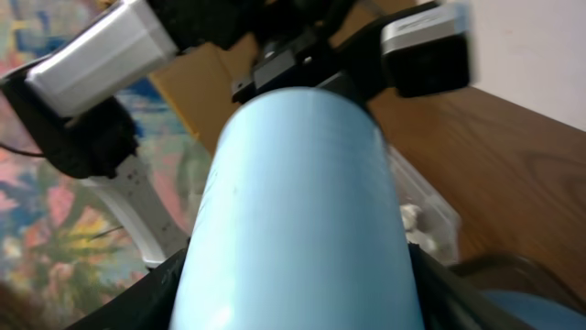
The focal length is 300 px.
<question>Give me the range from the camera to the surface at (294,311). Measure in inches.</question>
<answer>About 2.4 in.</answer>
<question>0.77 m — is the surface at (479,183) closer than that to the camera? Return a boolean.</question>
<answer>True</answer>
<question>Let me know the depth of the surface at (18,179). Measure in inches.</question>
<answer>About 40.6 in.</answer>
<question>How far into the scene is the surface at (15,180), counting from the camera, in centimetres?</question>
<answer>About 103.1 cm.</answer>
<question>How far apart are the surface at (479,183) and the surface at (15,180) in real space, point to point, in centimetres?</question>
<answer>About 139.9 cm.</answer>
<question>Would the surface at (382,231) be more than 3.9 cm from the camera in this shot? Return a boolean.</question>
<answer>True</answer>
